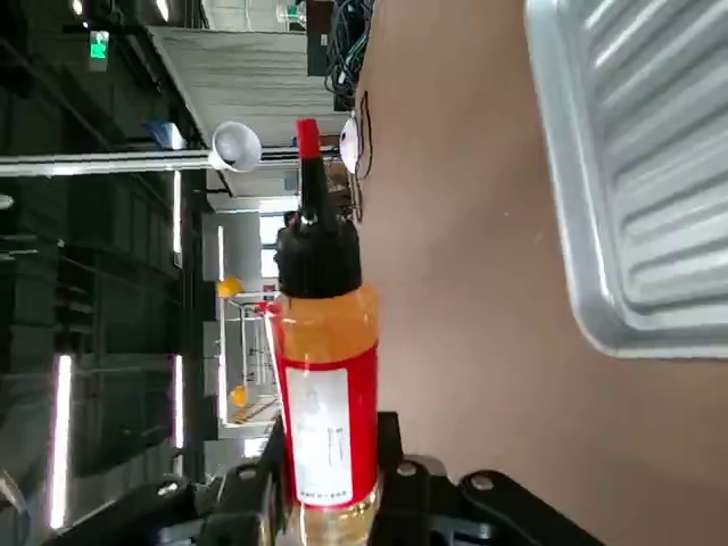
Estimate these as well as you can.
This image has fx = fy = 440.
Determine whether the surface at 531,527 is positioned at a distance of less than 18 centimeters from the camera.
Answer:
yes
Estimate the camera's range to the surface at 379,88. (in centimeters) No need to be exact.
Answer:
around 74 centimeters
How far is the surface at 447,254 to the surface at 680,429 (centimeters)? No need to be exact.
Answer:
around 28 centimeters
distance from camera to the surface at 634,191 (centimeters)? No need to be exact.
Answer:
around 17 centimeters
